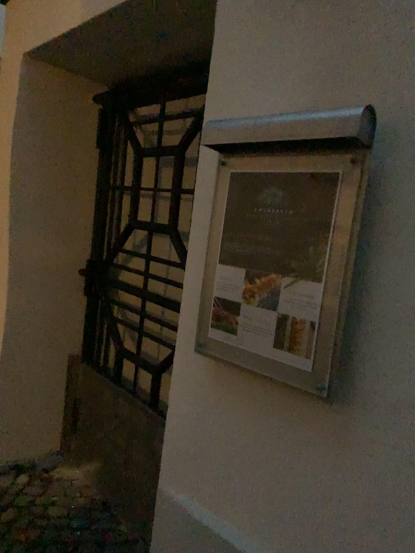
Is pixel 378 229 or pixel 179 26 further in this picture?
pixel 179 26

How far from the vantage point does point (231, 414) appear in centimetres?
117

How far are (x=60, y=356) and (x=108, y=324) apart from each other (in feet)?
1.13

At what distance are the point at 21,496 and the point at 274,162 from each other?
80.3 inches

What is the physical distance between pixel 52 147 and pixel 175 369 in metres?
1.57

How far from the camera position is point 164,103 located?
2164mm

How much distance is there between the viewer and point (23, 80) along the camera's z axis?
226 centimetres

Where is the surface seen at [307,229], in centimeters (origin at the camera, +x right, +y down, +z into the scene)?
(21, -9, 97)

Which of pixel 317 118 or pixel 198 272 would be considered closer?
pixel 317 118

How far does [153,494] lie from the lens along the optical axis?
1924mm

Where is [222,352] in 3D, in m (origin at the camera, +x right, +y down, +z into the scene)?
(0.04, 0.20, 1.13)

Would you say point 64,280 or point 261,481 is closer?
point 261,481

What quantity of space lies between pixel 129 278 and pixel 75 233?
0.44 meters

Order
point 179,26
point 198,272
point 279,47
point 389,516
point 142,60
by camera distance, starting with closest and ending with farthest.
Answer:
point 389,516 < point 279,47 < point 198,272 < point 179,26 < point 142,60

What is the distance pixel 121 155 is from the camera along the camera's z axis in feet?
8.12

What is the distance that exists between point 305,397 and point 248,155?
0.57m

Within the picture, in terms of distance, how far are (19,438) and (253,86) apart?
223cm

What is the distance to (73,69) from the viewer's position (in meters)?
2.31

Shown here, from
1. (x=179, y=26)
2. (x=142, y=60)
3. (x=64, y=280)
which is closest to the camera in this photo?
(x=179, y=26)

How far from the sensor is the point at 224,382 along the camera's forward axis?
3.88 feet

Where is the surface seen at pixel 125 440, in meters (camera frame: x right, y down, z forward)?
(-0.37, 0.78, 2.10)

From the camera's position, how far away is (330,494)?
3.22ft

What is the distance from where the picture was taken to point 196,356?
4.05 feet
